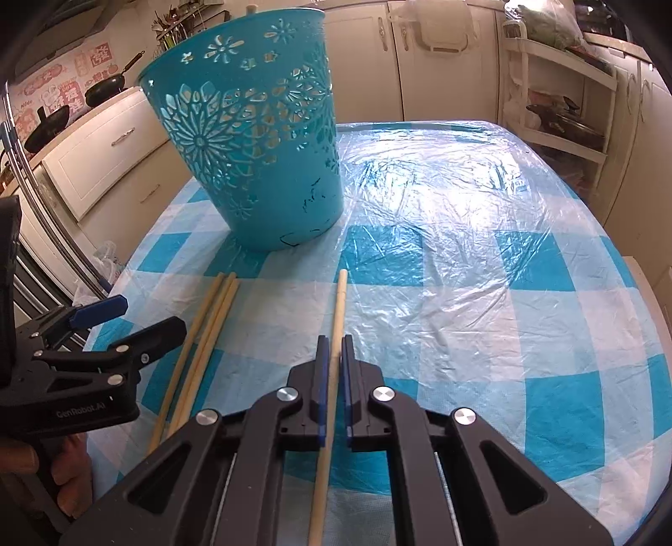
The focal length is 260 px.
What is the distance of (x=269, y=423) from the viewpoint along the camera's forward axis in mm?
65

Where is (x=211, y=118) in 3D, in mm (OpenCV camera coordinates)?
(-64, -83, 101)

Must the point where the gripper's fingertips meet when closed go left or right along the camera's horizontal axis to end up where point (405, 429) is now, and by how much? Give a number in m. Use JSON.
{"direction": "right", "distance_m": 0.018}

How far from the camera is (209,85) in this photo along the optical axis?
86 mm

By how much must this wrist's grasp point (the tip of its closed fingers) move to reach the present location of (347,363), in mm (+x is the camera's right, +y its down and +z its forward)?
(4, -4, -31)

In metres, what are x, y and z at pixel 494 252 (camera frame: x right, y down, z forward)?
(0.105, -0.019, 0.148)

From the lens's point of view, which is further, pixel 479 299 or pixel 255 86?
pixel 479 299

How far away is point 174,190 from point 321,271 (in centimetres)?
134.2

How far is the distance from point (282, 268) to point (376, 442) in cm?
13.3

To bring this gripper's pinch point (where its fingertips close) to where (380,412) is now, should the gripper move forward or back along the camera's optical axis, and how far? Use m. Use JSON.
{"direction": "back", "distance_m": 0.058}

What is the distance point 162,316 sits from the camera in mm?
168

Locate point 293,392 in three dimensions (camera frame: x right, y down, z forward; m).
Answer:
(-0.014, 0.037, 0.079)

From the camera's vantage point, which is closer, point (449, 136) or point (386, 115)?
point (449, 136)

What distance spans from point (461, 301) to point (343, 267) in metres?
0.076

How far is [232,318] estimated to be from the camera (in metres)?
0.154

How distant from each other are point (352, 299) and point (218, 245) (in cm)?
13.4

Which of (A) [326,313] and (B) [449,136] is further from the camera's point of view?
(B) [449,136]

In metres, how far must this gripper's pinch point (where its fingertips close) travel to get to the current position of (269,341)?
0.040

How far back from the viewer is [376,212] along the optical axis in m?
0.196

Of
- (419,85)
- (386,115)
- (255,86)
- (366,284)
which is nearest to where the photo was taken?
(255,86)

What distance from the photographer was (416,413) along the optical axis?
0.219ft

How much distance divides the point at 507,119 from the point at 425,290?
0.833 meters

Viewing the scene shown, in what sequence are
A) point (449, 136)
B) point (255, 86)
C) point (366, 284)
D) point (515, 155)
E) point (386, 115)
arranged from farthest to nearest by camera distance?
point (386, 115) > point (449, 136) > point (515, 155) > point (366, 284) > point (255, 86)

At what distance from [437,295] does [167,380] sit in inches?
6.88

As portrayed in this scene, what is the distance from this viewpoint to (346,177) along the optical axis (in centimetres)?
23.8

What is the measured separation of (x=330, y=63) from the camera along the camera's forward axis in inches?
27.47

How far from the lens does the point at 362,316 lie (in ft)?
0.459
